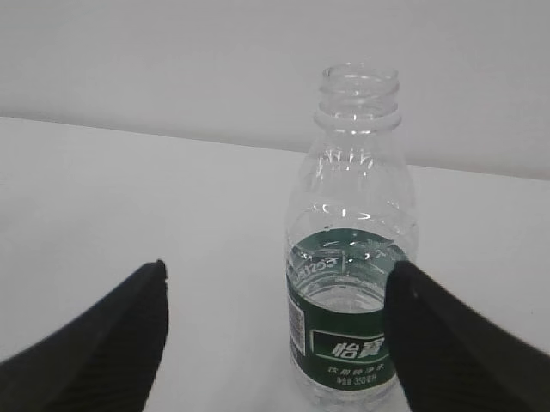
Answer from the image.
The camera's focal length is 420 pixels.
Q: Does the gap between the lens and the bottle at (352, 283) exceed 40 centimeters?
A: No
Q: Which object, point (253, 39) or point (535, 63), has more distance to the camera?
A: Point (253, 39) is more distant.
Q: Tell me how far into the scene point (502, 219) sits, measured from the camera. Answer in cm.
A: 36.6 centimeters or so.
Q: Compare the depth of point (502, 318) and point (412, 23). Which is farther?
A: That's point (412, 23).
